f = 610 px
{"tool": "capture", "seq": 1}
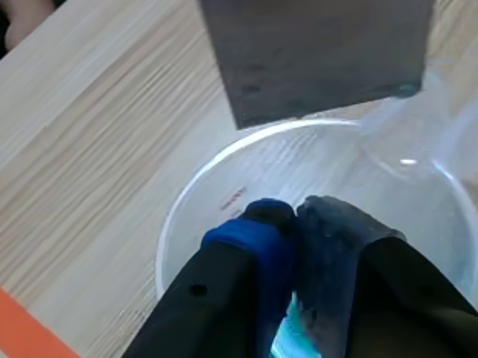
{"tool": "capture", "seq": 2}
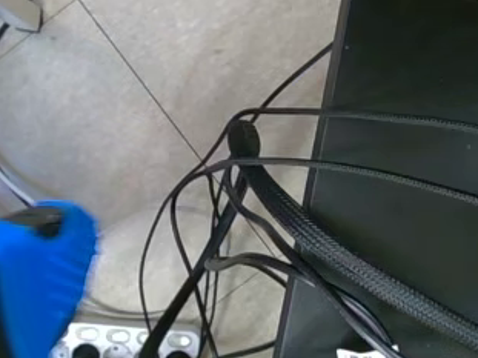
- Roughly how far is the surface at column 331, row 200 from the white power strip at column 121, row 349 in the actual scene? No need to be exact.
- About 23 in, straight-line.
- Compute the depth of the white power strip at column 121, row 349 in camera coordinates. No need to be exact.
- 34 in from the camera.
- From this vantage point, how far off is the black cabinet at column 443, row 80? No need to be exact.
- Maybe 14 in.
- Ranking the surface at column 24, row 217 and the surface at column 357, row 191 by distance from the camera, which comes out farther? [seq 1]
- The more distant is the surface at column 24, row 217.
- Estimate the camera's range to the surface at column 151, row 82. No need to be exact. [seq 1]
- It's about 14 in away.
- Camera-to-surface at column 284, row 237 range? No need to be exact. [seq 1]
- Depth: 5 in.
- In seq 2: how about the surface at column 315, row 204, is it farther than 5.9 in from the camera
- yep
